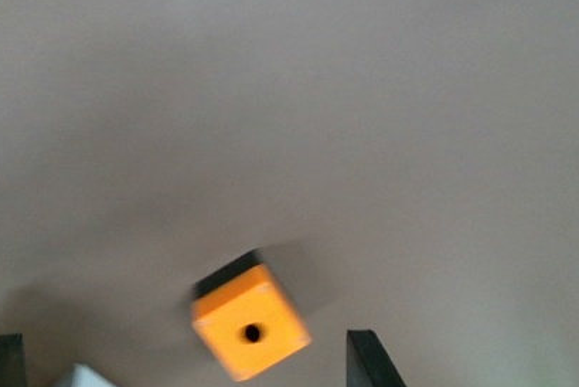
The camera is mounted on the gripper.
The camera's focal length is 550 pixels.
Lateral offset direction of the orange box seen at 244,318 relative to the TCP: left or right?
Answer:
right
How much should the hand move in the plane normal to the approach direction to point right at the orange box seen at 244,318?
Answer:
Right: 0.034 m and down: 0.129 m.
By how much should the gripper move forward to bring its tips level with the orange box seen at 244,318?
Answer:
Approx. 0.301 m.
